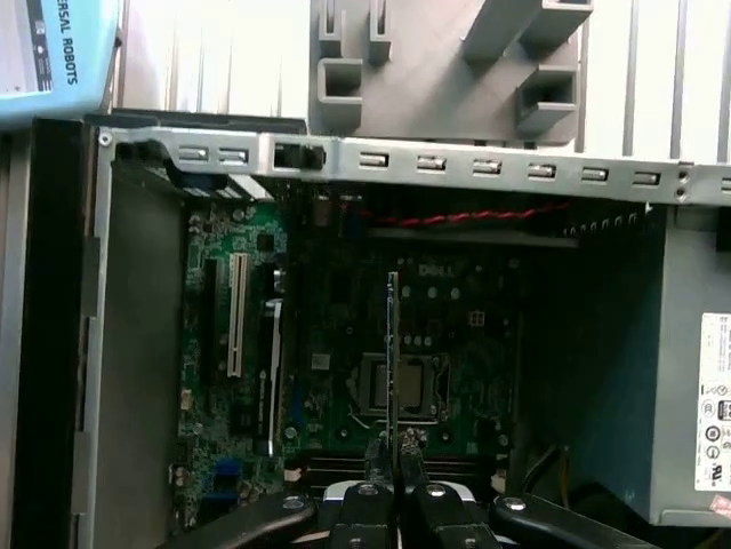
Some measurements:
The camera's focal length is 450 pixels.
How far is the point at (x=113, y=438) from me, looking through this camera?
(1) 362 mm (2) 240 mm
2
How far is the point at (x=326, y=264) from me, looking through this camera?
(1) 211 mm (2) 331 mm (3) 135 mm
2
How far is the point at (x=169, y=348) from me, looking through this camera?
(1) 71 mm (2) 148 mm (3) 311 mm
3
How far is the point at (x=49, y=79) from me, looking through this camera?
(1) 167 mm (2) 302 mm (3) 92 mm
2
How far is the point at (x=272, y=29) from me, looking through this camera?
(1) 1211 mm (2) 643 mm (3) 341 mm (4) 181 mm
3
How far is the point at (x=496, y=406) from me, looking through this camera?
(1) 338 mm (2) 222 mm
1
